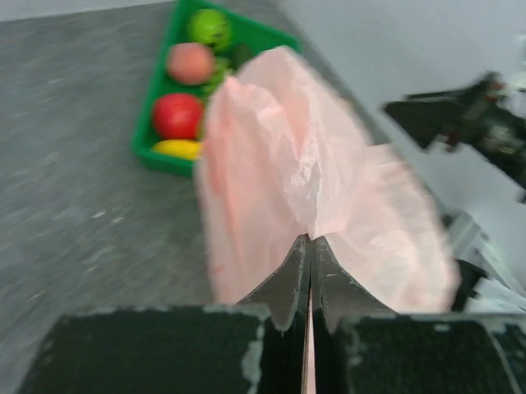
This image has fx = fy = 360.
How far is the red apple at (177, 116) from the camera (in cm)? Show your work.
Real size ≈ 6.7 cm
Endpoints: (177, 93), (177, 138)
Apparent size = 138 - 93 = 45 px
Depth = focal length * real size / apparent size = 360 * 6.7 / 45 = 53.6 cm
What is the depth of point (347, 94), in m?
0.84
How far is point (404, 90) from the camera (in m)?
0.81
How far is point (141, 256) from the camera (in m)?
0.49
